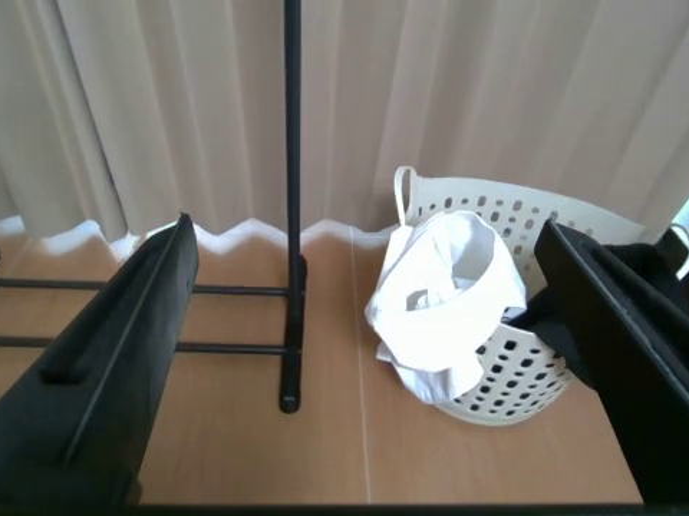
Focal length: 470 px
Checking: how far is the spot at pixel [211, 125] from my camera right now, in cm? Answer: It's roughly 103.2 cm from the lens.
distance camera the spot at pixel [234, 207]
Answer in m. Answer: Looks like 1.212 m.
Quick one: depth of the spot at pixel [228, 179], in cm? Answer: Its depth is about 114.6 cm.
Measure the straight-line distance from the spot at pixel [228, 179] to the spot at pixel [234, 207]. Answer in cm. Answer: Roughly 8.9 cm in a straight line.
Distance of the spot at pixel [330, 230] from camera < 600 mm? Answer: Nope.
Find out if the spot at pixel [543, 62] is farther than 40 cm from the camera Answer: Yep.
